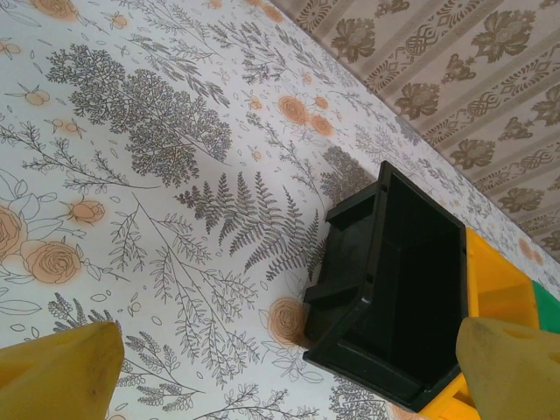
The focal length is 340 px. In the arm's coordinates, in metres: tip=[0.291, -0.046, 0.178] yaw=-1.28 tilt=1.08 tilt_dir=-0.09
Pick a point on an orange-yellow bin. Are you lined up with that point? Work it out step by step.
Orange-yellow bin: at (500, 293)
Spot straight below the gripper: (142, 371)
Gap right in the picture: about 0.352 m
Gap up in the picture: about 0.085 m
Picture right, in the arm's axes = (cos(yaw), sin(yaw)) = (cos(-1.28), sin(-1.28)) = (0.287, -0.958)
Picture up, in the arm's axes = (-sin(yaw), cos(yaw)) = (0.958, 0.287)
Move = gap right * picture right + gap up * picture up = 0.352 * (0.287, -0.958) + 0.085 * (0.958, 0.287) = (0.182, -0.313) m
New position = tip + move = (0.291, -0.046) + (0.182, -0.313) = (0.473, -0.359) m
Length of the move = sqrt(0.182^2 + (-0.313)^2) = 0.362 m
Lined up (within 0.02 m)? 0.362 >= 0.02, so no
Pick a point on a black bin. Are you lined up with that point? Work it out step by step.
Black bin: at (388, 299)
Spot straight below the gripper: (142, 371)
Gap right in the picture: about 0.228 m
Gap up in the picture: about 0.074 m
Picture right, in the arm's axes = (cos(yaw), sin(yaw)) = (cos(-1.28), sin(-1.28)) = (0.287, -0.958)
Picture up, in the arm's axes = (-sin(yaw), cos(yaw)) = (0.958, 0.287)
Move = gap right * picture right + gap up * picture up = 0.228 * (0.287, -0.958) + 0.074 * (0.958, 0.287) = (0.136, -0.197) m
New position = tip + move = (0.291, -0.046) + (0.136, -0.197) = (0.427, -0.243) m
Length of the move = sqrt(0.136^2 + (-0.197)^2) = 0.239 m
Lined up (within 0.02 m)? 0.239 >= 0.02, so no
